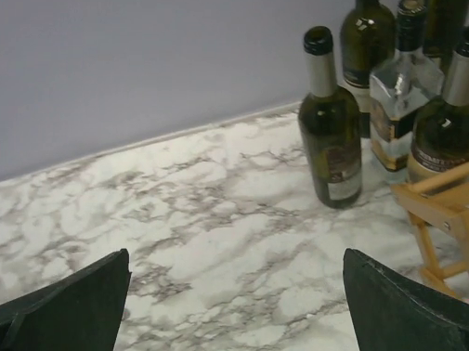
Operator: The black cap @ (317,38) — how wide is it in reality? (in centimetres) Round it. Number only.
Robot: 3
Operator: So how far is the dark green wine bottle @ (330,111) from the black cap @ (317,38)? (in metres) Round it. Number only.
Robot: 0.09
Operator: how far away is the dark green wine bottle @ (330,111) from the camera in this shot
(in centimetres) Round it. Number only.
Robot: 41
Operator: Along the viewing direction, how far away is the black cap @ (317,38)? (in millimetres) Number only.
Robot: 344
